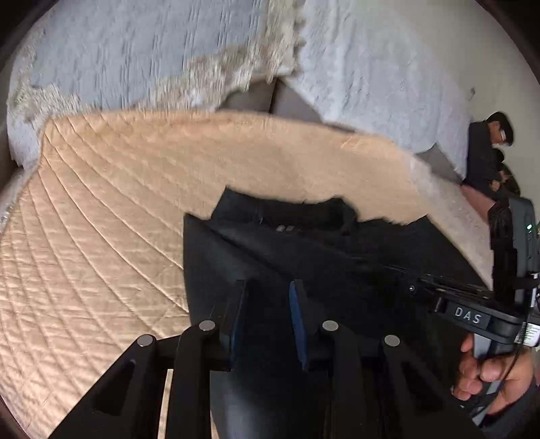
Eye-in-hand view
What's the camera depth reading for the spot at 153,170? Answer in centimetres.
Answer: 26.2 centimeters
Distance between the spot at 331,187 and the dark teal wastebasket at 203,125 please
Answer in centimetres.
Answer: I can't see the dark teal wastebasket here.
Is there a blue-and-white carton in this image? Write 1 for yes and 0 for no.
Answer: 0
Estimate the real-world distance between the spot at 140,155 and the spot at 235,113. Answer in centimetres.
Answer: 20.3 centimeters
